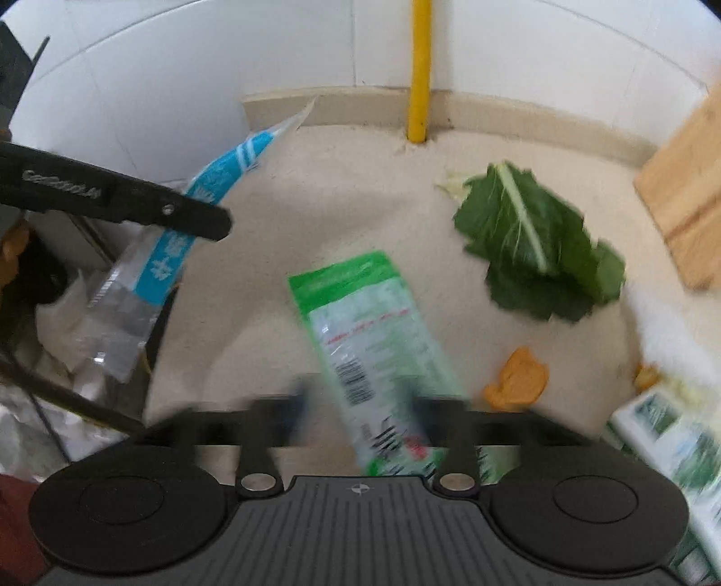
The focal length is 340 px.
Prompt: what is distance of the surface at <215, 341> to the camera
Options: 72.5 centimetres | 38.5 centimetres | 10.9 centimetres | 20.5 centimetres
Response: 20.5 centimetres

Prompt: What is the depth value of the surface at <98, 377>?
Options: 373.7 centimetres | 192.6 centimetres | 51.1 centimetres | 99.2 centimetres
Response: 51.1 centimetres

Prompt: Tell me if the surface at <110, 90> is beyond 22 centimetres from the camera.
Options: No | Yes
Response: Yes

Prompt: Where along the depth axis is the surface at <324, 247>, counting from the camera?
Options: 35.6 centimetres | 24.2 centimetres
Response: 24.2 centimetres

Prompt: How far from the surface at <376, 137> is the surface at <98, 377>?
Options: 65.4 centimetres | 30.6 centimetres | 44.8 centimetres | 95.5 centimetres
Response: 65.4 centimetres

Prompt: Looking at this photo, is the surface at <376, 137> farther from the camera than the surface at <607, 418>?
Options: No | Yes
Response: Yes

